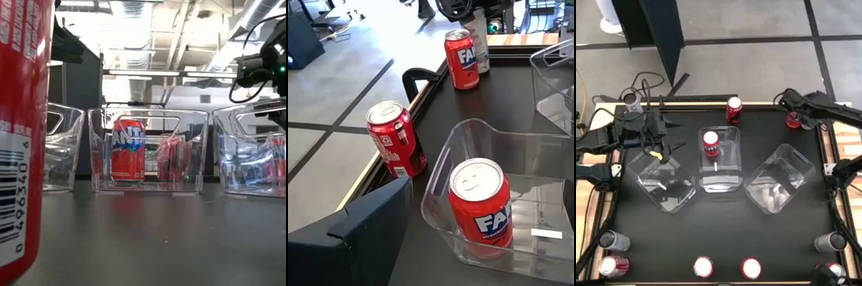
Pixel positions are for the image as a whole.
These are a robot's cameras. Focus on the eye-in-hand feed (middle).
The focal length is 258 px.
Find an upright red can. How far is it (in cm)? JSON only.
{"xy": [480, 208], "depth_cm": 24.2}
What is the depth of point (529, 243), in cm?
33.2
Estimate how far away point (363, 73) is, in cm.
250.5
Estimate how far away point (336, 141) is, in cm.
182.0
